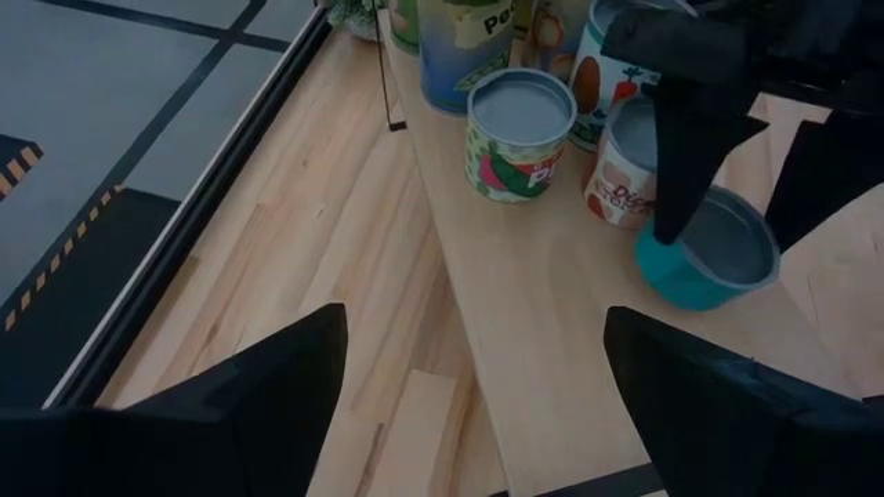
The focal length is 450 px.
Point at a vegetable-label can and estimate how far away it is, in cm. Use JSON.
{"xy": [605, 78], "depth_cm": 26.4}
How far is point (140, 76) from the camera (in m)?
1.910
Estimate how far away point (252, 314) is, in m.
0.421
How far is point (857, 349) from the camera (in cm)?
40.1
